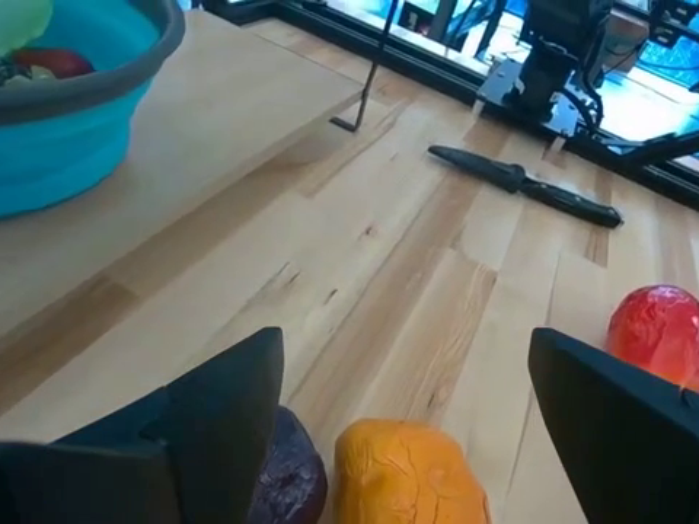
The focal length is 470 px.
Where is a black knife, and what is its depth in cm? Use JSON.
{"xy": [507, 175], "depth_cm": 46.5}
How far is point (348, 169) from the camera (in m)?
0.417
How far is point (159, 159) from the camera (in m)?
0.283
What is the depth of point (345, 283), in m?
0.316
